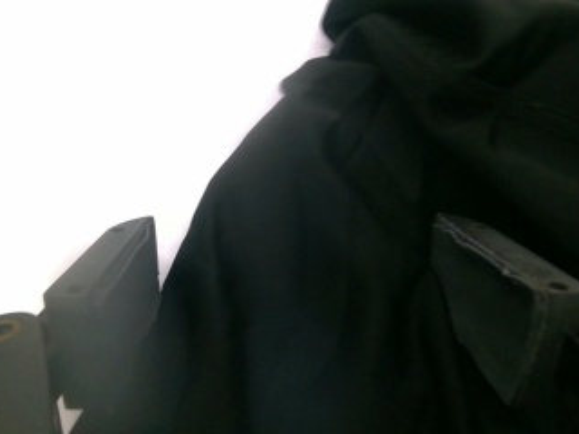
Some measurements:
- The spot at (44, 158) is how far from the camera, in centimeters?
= 13
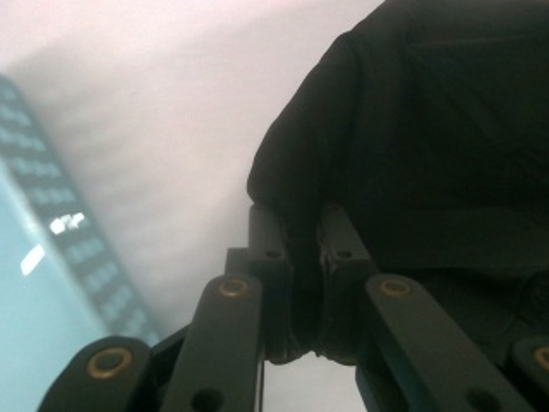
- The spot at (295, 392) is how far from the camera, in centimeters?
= 24
